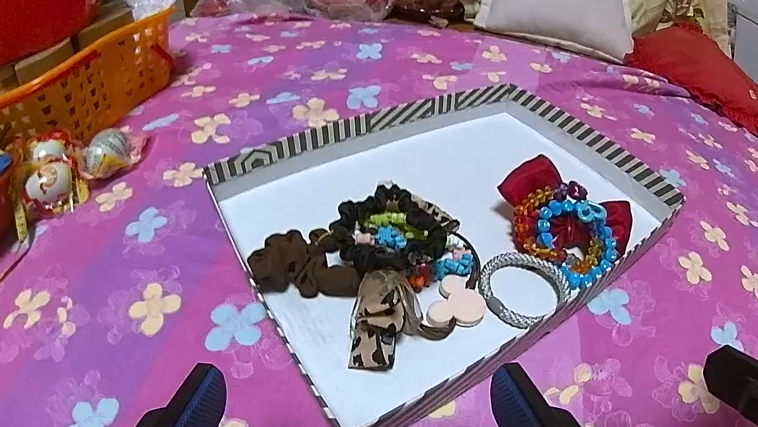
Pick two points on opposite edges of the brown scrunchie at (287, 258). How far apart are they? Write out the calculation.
True size ≈ 3.9 cm
Edge pixels: (303, 236), (303, 296)
Apparent size = 296 - 236 = 60 px
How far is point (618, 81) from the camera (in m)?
0.50
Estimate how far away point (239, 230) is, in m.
0.29
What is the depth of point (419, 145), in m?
0.37
